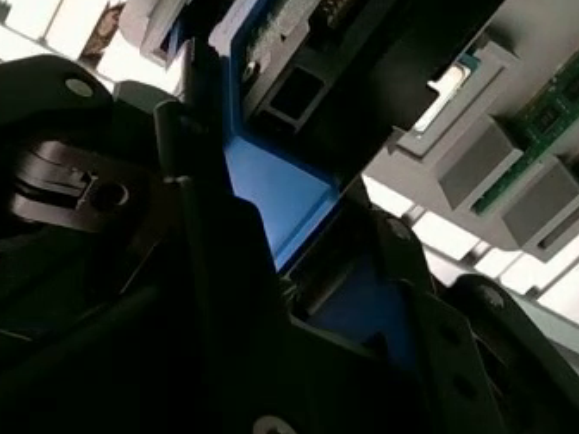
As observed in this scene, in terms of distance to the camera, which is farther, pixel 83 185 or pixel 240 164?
pixel 240 164

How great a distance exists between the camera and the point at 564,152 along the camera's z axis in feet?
0.972

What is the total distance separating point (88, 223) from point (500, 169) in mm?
199

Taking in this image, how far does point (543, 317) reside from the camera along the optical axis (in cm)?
36.1

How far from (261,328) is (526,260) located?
0.925 ft

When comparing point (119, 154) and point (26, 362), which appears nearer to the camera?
point (26, 362)

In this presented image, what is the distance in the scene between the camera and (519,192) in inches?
11.90

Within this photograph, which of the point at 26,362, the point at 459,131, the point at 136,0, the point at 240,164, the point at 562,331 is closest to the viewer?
the point at 26,362

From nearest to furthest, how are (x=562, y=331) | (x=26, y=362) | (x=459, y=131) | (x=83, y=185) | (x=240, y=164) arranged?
(x=26, y=362) < (x=83, y=185) < (x=240, y=164) < (x=459, y=131) < (x=562, y=331)

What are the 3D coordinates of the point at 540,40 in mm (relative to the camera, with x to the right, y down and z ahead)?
(93, -67, 266)

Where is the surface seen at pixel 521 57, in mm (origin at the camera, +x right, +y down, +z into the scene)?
(87, -61, 269)

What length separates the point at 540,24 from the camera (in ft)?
0.859

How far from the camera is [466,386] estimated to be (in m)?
0.094

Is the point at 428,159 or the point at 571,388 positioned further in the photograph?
the point at 428,159

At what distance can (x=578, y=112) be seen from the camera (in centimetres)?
25.8

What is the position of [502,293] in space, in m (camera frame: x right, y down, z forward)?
(0.039, 0.014, 0.134)

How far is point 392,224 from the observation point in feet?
0.444

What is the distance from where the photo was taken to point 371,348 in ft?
0.355

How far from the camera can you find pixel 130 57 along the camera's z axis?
0.861ft

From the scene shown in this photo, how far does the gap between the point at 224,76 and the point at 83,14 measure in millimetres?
132

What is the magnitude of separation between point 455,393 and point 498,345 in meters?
0.035

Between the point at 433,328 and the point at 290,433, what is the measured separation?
0.126 ft

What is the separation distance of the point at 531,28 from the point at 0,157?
8.76 inches
